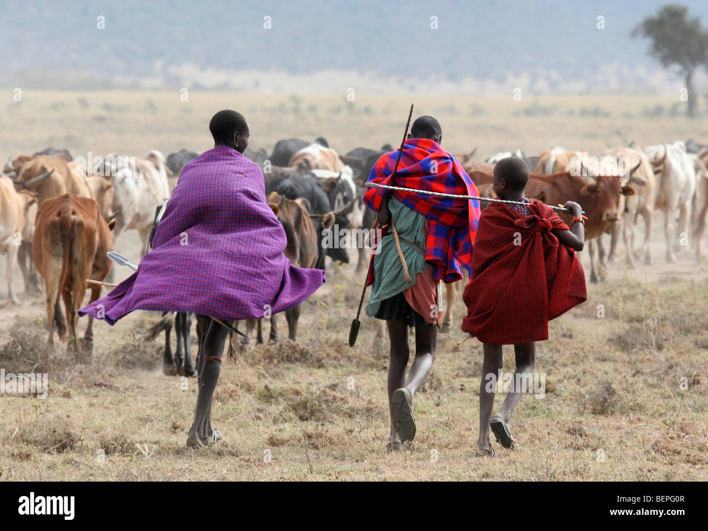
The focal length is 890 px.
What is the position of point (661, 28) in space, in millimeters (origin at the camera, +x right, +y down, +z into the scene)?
(16438, -12678, 47734)

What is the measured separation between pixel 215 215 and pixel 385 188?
1.01m

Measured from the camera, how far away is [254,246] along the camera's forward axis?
5112 millimetres

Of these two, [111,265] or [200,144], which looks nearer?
[111,265]

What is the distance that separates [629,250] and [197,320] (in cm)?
1107

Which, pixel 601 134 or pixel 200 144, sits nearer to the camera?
pixel 200 144

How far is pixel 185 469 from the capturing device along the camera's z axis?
4.79 m

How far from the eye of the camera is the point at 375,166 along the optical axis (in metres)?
5.58

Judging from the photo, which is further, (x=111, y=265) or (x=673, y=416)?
(x=111, y=265)

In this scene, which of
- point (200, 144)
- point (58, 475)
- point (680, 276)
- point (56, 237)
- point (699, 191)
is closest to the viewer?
point (58, 475)

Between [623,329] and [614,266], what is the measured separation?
618cm

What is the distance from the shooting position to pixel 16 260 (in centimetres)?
1345

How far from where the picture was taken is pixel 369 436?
5641 millimetres

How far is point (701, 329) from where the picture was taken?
895 centimetres

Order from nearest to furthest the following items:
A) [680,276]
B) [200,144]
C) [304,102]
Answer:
[680,276] → [200,144] → [304,102]

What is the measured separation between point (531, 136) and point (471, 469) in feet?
126

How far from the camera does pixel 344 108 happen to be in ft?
168

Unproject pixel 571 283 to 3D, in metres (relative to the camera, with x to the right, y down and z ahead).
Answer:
(1.21, 0.10, 4.98)

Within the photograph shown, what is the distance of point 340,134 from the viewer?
39092 millimetres

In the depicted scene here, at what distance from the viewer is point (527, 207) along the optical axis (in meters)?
4.99

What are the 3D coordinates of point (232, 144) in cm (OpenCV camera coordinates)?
(-73, -73, 537)

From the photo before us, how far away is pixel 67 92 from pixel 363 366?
2685 inches
